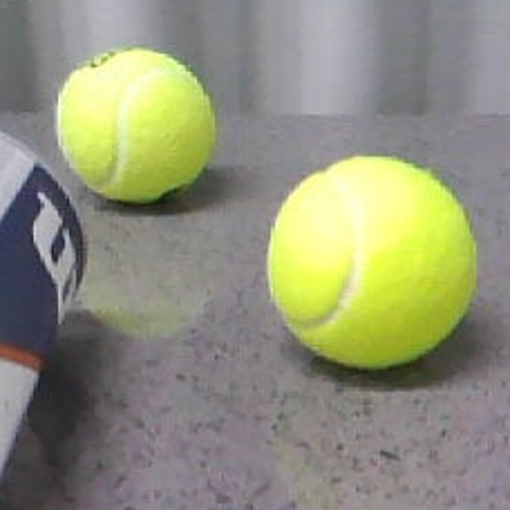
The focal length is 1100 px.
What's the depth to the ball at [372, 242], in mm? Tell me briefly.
Relative to the camera, the ball at [372, 242] sits at a depth of 322 millimetres.
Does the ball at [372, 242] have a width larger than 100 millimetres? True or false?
False.
